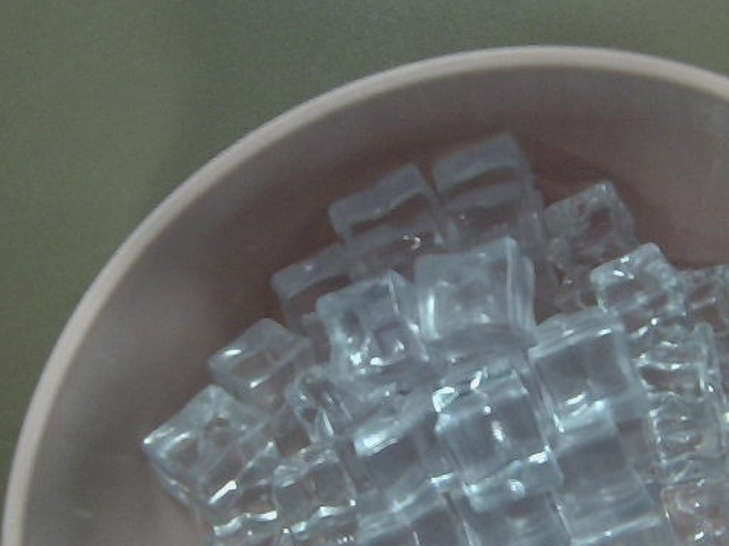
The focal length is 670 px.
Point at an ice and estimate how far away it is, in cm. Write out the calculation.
Location: (472, 292)
Edges: (419, 306), (531, 289)
Span in pixels = sqrt((531 - 419)**2 + (306 - 289)**2) = 113 px
True span ~ 2.7 cm
Depth = focal length * true span / span in pixels = 670 * 2.7 / 113 = 16.0 cm
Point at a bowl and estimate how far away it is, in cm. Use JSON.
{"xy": [728, 176], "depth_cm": 14.2}
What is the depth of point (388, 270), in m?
0.157
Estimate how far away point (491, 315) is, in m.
0.155
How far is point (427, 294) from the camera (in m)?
0.153
